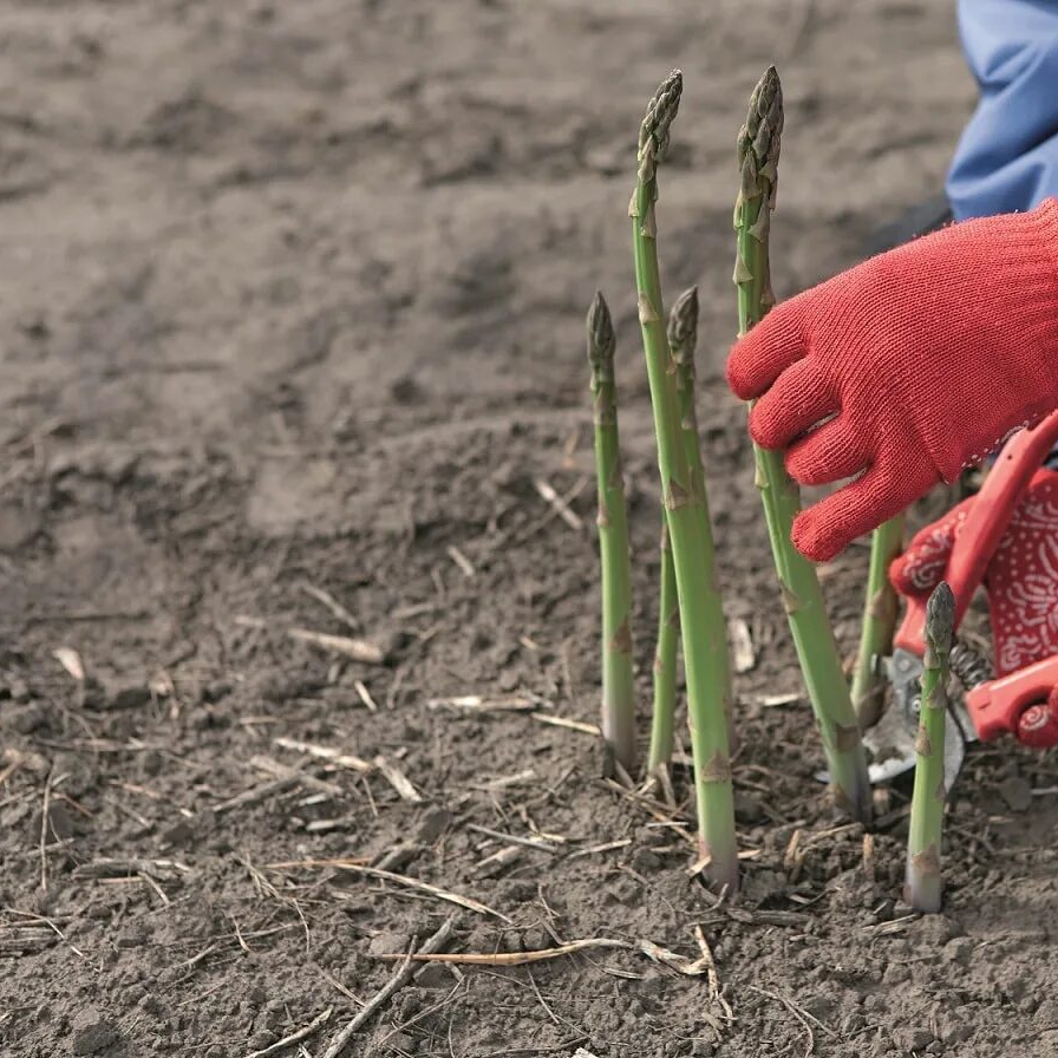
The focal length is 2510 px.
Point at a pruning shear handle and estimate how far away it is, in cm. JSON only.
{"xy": [1046, 673], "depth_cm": 88.8}
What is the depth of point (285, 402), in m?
1.146
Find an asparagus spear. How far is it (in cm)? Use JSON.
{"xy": [687, 521], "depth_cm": 83.8}
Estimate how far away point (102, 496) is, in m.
1.080
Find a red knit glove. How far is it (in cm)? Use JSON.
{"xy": [922, 364], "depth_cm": 81.8}
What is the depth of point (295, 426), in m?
1.132
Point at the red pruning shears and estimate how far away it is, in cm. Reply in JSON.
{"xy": [972, 668], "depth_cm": 92.5}
